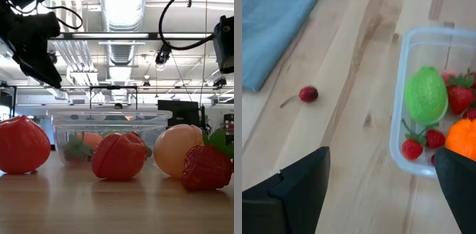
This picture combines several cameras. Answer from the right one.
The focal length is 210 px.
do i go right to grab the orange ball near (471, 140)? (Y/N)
Y
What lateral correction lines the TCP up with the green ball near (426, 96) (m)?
0.057 right
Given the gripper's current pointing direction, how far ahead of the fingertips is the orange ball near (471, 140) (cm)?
10.0
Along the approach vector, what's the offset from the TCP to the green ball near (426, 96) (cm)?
12.8
